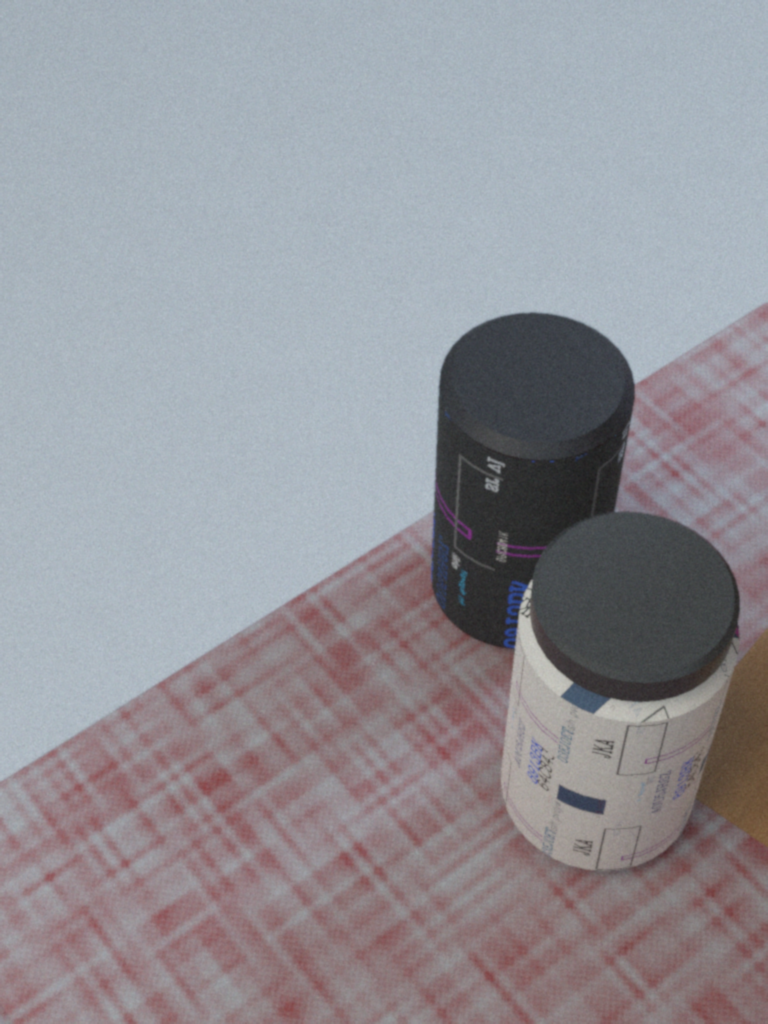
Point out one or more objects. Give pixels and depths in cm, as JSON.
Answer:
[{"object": "can", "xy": [521, 458], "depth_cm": 57.7}]

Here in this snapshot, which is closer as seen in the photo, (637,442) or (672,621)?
(672,621)

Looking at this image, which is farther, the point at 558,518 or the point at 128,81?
the point at 128,81

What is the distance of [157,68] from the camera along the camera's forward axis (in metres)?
2.338

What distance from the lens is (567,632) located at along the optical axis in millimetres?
525

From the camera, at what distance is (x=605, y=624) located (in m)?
0.527

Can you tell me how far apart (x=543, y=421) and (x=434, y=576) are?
4.41 inches

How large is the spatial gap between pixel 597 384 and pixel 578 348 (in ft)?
0.056

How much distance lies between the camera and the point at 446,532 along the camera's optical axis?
0.636 m

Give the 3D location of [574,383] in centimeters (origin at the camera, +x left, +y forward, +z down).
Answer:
(-6.4, 59.1, -4.3)

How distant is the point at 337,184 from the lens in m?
2.205

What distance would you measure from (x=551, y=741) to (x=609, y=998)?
0.320 feet

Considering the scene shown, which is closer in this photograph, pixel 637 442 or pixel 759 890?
pixel 759 890

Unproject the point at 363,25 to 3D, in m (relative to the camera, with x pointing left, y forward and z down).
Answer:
(0.028, 2.394, -0.658)

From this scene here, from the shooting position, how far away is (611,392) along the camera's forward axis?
588 mm

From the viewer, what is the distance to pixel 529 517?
1.972 feet

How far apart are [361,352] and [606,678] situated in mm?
1536

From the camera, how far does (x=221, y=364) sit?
2023 mm
